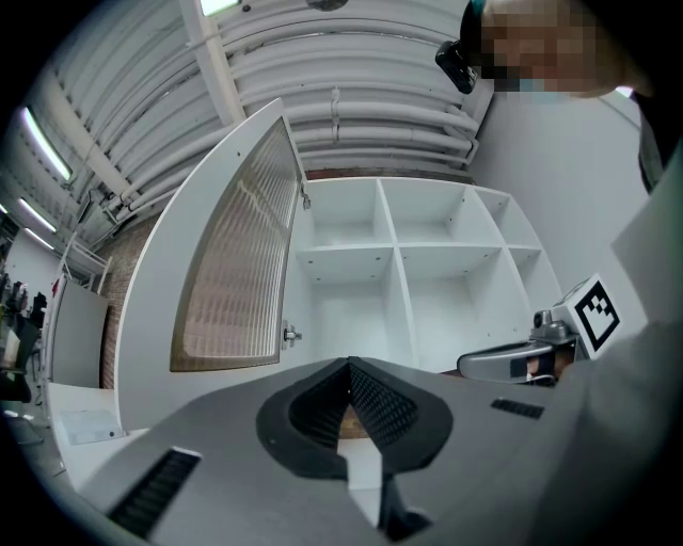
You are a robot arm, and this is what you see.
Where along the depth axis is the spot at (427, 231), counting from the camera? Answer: Somewhere near 71.7cm.
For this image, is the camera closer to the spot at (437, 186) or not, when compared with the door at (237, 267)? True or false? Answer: False
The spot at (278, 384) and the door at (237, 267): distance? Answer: The distance is about 18.4cm.
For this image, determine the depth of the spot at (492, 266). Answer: That's 45.3cm.
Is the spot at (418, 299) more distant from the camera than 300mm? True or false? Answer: True
